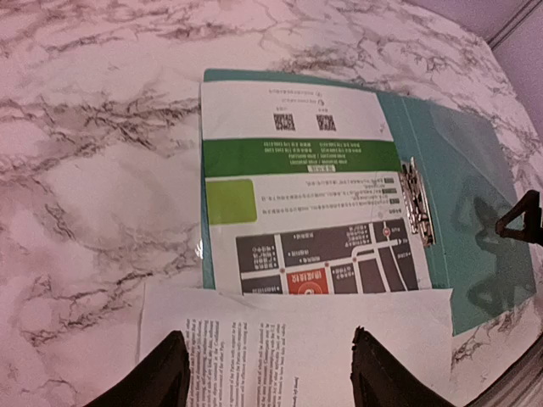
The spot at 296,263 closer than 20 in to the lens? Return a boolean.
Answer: True
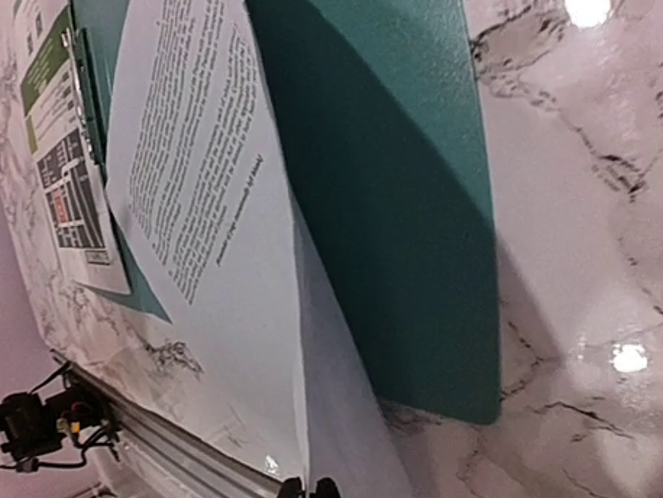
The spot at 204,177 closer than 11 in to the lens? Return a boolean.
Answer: True
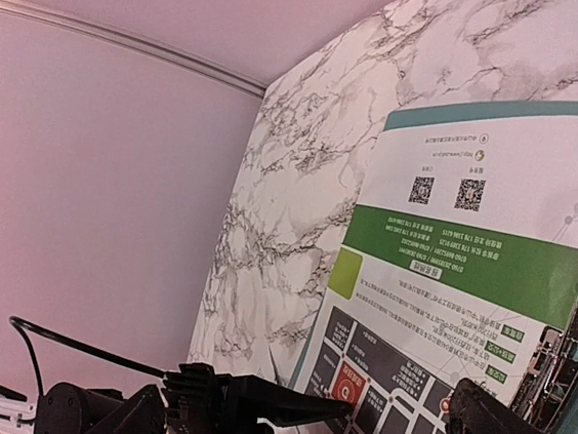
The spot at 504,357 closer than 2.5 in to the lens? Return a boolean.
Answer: False
